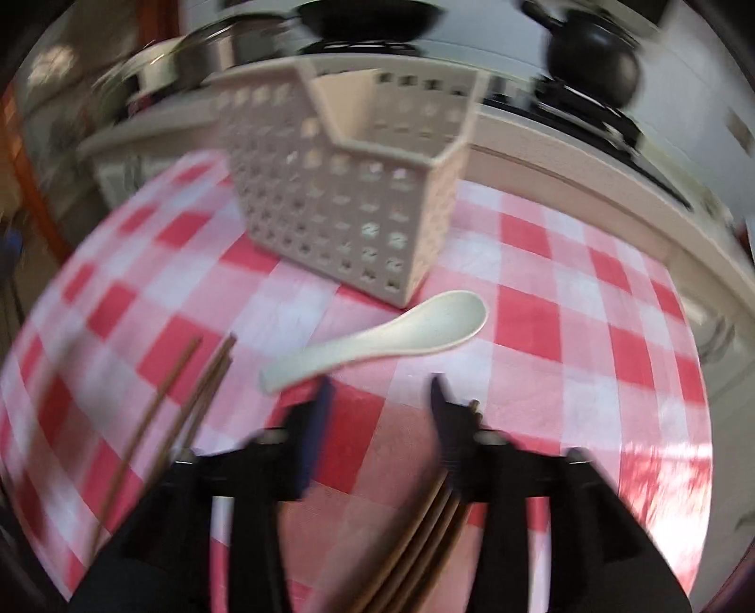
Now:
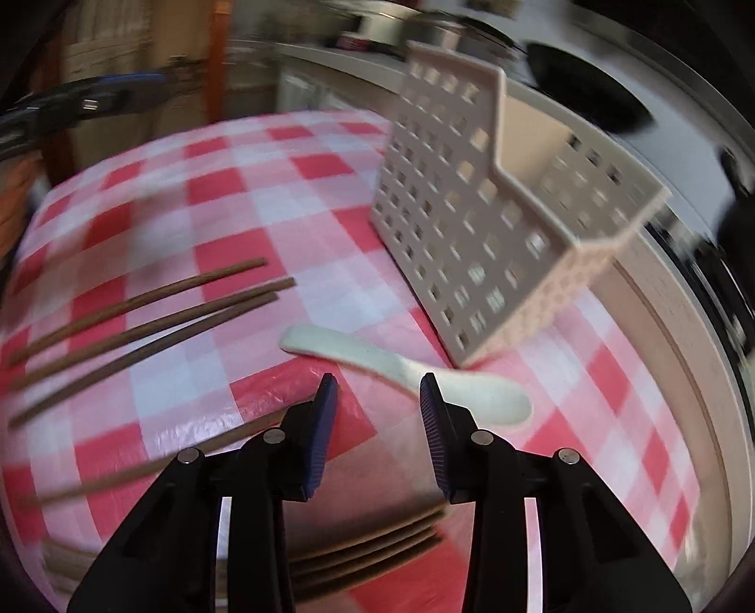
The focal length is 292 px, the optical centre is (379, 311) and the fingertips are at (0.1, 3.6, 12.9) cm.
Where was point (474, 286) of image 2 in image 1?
[374, 240]
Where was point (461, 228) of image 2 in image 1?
[333, 205]
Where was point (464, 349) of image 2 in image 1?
[398, 290]
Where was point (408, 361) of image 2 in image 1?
[365, 333]
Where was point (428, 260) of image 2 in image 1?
[323, 244]
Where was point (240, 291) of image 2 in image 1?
[199, 376]
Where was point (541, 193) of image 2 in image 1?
[380, 135]
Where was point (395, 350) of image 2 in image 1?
[348, 331]
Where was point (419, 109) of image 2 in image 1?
[245, 128]
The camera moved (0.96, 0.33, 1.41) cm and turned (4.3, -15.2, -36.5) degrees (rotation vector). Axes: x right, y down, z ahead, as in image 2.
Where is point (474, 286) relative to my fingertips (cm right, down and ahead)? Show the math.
Match in image 1: (374, 240)
Lens distortion: too large to triangulate
Depth by eye: about 13.9 cm
Right of the camera: about 4.7 cm
Down from the camera: about -1.3 cm
From the fingertips = (right, down, depth) - fingertips = (4.7, -1.3, 13.9) - (0.1, 3.6, 12.9) = (4.6, -4.9, 1.0) cm
If I closed now, would that point be between the fingertips? no
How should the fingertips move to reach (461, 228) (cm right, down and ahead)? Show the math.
Match in image 1: (333, 205)
Lens distortion: too large to triangulate
Depth by eye: about 13.8 cm
Right of the camera: about 4.1 cm
Down from the camera: about -4.2 cm
From the fingertips = (right, down, depth) - fingertips = (4.1, -4.2, 13.8) - (0.1, 3.6, 12.9) = (4.0, -7.8, 0.9) cm
If I closed now, would that point be between the fingertips? no
